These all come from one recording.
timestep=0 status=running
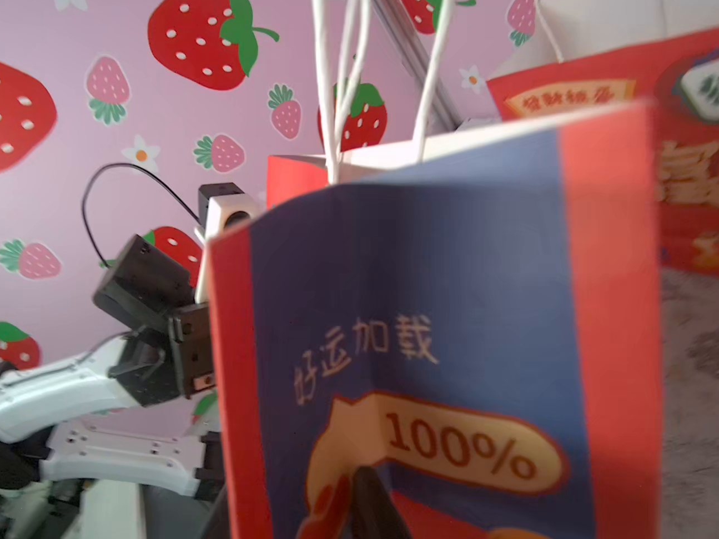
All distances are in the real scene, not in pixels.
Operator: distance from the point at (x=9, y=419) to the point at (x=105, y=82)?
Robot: 19.4 inches
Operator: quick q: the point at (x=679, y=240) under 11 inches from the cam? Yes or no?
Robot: No
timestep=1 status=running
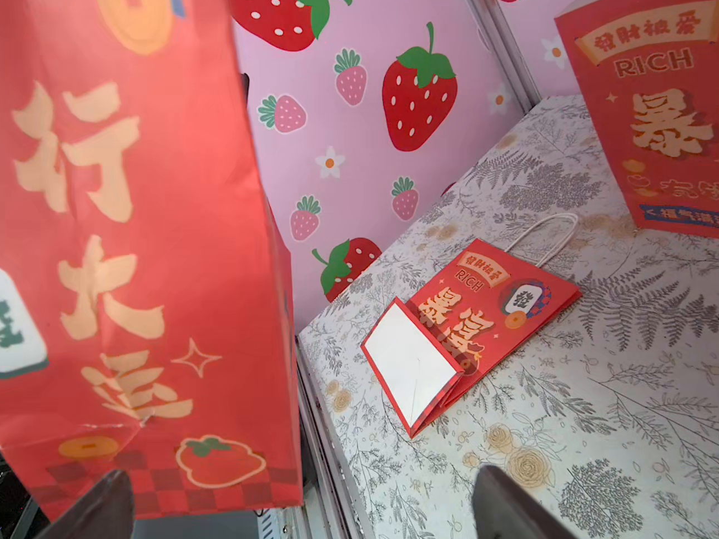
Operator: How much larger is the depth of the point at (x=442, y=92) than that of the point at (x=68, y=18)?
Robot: 30.0 inches
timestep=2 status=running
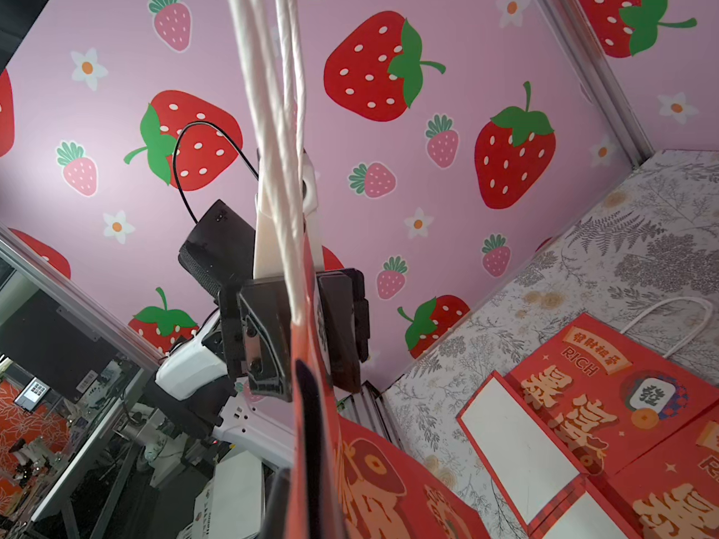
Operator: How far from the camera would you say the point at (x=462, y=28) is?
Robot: 28.7 inches
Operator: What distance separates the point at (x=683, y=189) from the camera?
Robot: 28.6 inches
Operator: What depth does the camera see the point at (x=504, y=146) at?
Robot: 32.0 inches
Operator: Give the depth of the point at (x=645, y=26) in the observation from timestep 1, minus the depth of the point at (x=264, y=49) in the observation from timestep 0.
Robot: -13.1 inches
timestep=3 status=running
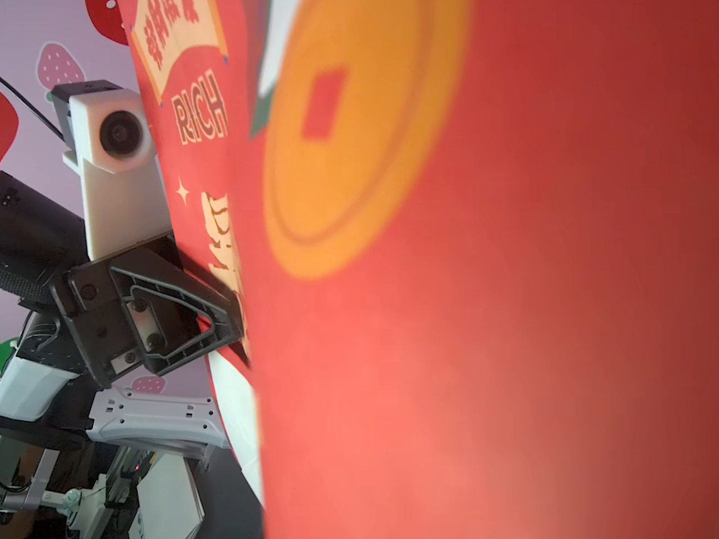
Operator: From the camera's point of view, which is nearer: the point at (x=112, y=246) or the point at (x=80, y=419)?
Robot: The point at (x=112, y=246)
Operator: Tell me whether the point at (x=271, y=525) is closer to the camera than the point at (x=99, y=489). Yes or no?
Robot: Yes
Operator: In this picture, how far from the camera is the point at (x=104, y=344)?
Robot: 7.2 inches
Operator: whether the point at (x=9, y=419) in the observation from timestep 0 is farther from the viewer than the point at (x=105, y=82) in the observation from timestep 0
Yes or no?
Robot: No
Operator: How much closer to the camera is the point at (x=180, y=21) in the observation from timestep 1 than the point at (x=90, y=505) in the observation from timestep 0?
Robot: 26.1 inches
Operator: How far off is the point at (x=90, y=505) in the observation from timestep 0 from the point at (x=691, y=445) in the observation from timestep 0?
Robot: 40.6 inches
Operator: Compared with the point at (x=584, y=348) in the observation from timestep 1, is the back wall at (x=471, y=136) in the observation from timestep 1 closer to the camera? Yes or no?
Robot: No
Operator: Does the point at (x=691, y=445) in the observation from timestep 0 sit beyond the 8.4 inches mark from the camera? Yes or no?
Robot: Yes
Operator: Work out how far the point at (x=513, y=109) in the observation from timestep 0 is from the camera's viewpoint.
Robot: 16.4 inches
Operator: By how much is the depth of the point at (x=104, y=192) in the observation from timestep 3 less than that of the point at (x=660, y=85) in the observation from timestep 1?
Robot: 8.4 inches
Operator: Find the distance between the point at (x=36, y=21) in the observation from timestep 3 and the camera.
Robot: 20.1 inches
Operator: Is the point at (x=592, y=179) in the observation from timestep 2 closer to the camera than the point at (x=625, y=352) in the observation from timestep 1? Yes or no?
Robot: No
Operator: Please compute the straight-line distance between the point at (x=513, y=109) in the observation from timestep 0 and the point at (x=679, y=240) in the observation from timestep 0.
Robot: 8.2 inches
